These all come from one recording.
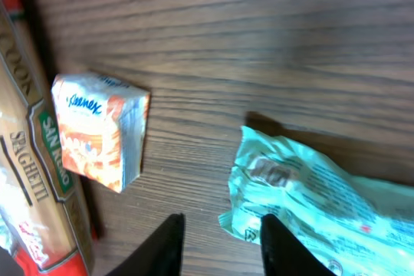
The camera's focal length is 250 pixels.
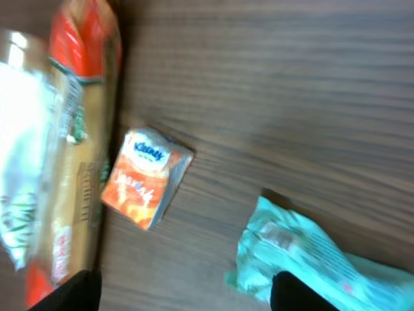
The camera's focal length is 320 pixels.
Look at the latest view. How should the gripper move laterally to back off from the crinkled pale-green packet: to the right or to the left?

Left

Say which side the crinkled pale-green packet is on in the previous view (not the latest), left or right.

Right

